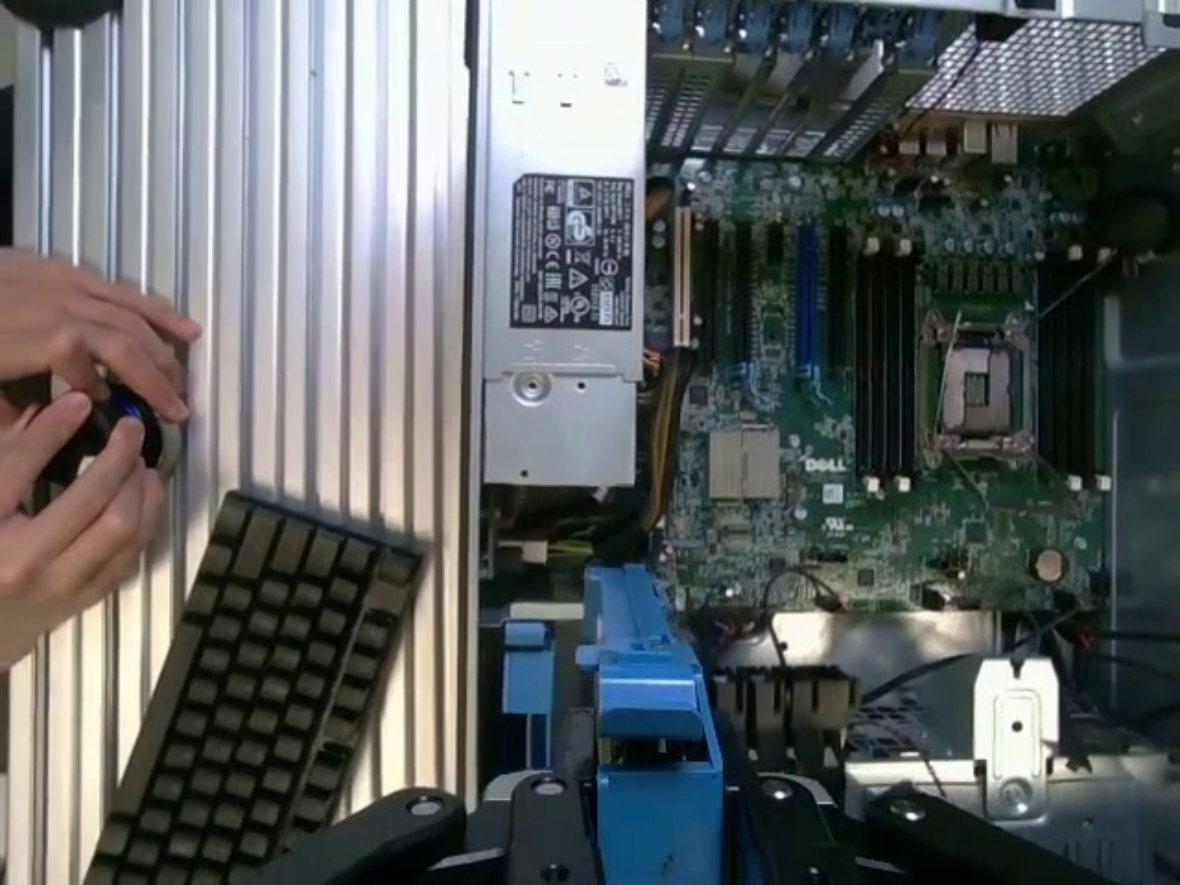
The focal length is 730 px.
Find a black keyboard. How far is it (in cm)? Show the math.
Location: (260, 692)
Endpoints: (158, 683), (353, 755)
Size in pixels = sqrt((353 - 158)^2 + (755 - 683)^2) = 208 px
True size: about 12.1 cm
Distance = focal length * true size / size in pixels = 730 * 12.1 / 208 = 42.5 cm
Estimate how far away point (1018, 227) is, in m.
0.476
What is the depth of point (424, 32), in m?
0.460
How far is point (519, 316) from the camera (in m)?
0.300
